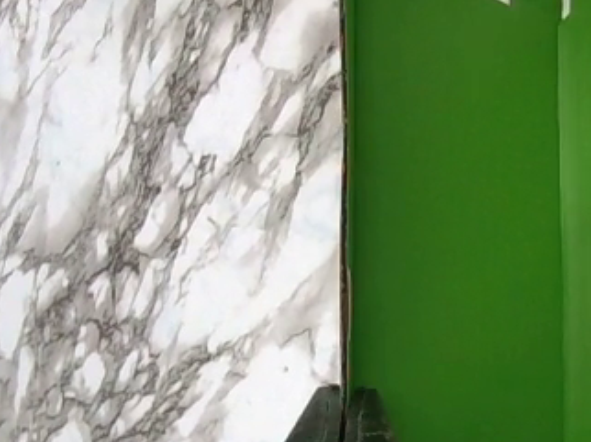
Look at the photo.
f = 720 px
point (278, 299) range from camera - 30.4cm
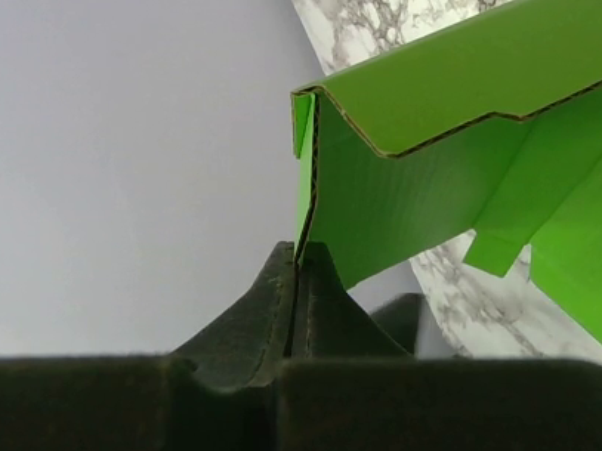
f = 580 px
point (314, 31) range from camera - 67.4cm
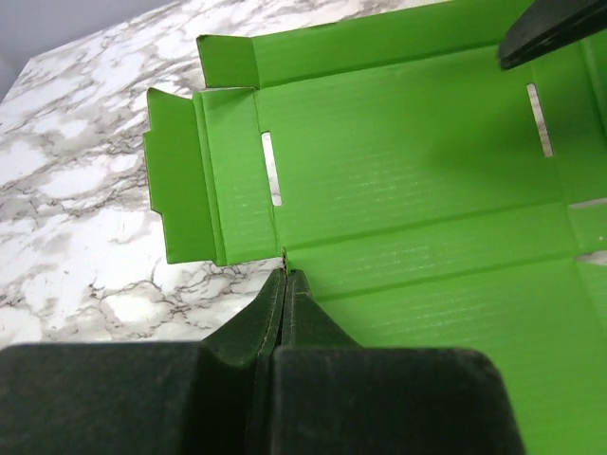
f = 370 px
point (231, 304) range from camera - 22.7cm
